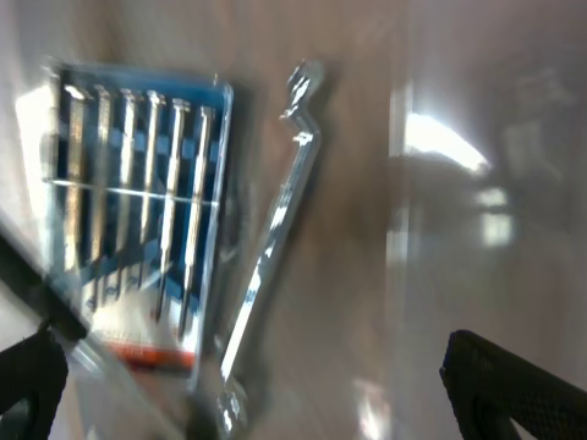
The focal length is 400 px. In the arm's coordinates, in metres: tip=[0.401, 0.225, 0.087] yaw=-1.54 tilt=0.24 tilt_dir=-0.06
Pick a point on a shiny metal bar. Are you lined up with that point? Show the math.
Shiny metal bar: pixel (179, 104)
Going straight down, the gripper lands at: (247, 253)
Offset right in the picture ≈ -0.031 m
Offset up in the picture ≈ 0.069 m
Picture right, in the arm's axes = (cos(yaw), sin(yaw)) = (cos(-1.54), sin(-1.54)) = (0.031, -1.000)
Picture up, in the arm's axes = (-sin(yaw), cos(yaw)) = (1.000, 0.031)
Move = offset right * picture right + offset up * picture up = -0.031 * (0.031, -1.000) + 0.069 * (1.000, 0.031) = (0.068, 0.033) m
New position = tip + move = (0.401, 0.225) + (0.068, 0.033) = (0.469, 0.258) m
Length of the move = sqrt(0.068^2 + 0.033^2) = 0.076 m
Lined up (within 0.02 m)? 0.076 >= 0.02, so no
